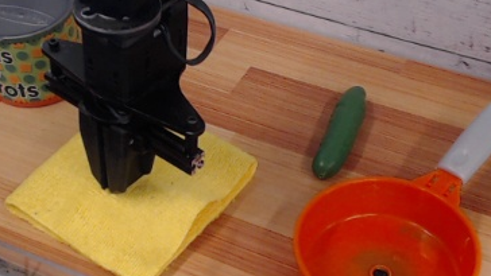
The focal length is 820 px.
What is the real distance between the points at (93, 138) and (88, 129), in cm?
0.5
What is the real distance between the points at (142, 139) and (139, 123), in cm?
1.0
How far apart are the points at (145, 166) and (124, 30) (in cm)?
10.2
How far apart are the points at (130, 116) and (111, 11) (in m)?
0.061
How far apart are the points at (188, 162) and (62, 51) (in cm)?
8.9
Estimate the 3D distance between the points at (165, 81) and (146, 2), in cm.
5.0
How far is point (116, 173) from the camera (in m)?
0.424
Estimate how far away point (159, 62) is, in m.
0.397
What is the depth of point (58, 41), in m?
0.423
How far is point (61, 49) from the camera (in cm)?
41.8
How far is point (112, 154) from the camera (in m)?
0.415
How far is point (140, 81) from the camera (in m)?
0.391
